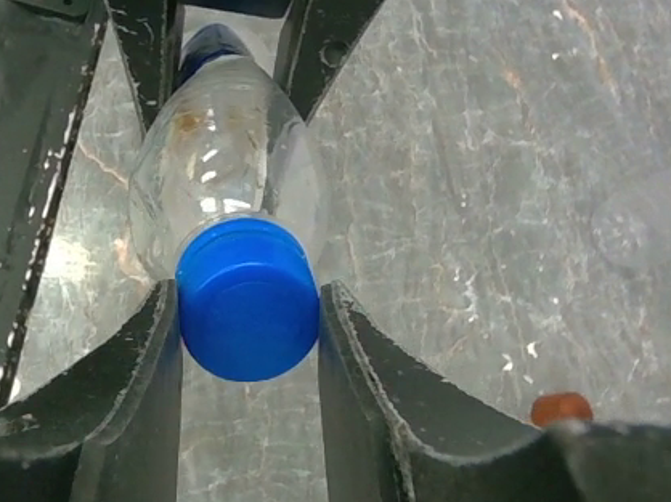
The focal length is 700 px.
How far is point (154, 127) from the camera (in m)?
0.21
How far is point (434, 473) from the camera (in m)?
0.04
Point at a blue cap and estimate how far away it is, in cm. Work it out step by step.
Location: (243, 275)
Opposite edges: (243, 218), (254, 381)
Size in pixels = sqrt((254 - 243)**2 + (381 - 218)**2) = 163 px
Physical size ~ 3.4 cm
Depth = focal length * physical size / size in pixels = 700 * 3.4 / 163 = 14.6 cm
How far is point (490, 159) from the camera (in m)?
0.55
